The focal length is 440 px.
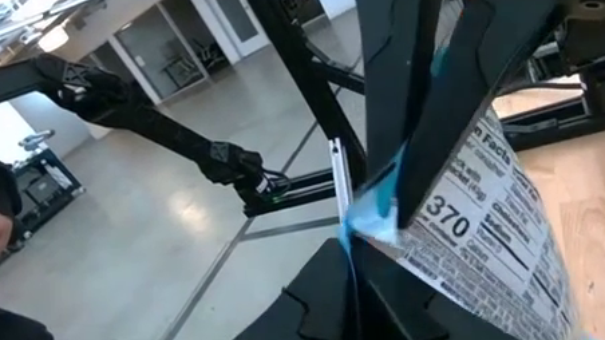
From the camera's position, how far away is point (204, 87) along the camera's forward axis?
567.6 centimetres

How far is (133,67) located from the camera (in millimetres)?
5431

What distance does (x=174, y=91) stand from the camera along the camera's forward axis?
562.8 cm

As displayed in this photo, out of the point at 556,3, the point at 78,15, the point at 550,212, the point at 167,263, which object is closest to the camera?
the point at 556,3

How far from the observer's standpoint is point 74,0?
4.935 metres

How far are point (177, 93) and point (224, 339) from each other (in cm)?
427.9

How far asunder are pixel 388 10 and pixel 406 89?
1.8 centimetres

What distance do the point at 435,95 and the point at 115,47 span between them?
592.4 cm

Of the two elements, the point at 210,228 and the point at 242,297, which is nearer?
the point at 242,297

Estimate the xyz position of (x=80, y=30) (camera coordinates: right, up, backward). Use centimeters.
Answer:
(-265.8, 167.6, -519.7)

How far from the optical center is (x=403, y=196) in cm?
9.3

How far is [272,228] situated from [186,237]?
85.4 cm

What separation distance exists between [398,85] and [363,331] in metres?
0.053

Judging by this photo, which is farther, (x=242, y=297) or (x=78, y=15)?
(x=78, y=15)

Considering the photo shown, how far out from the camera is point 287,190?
85.2cm

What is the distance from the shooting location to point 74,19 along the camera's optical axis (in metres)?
5.145

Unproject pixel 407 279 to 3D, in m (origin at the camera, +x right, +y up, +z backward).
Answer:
(0.019, -0.020, -0.079)

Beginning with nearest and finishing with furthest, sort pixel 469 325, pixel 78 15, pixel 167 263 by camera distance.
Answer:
1. pixel 469 325
2. pixel 167 263
3. pixel 78 15

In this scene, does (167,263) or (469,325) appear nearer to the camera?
(469,325)

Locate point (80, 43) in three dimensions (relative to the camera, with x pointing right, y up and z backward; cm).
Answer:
(-267.7, 152.7, -523.3)

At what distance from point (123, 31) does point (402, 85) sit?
5901 millimetres

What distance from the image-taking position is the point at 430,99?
92mm

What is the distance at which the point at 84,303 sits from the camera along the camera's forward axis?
307.6cm
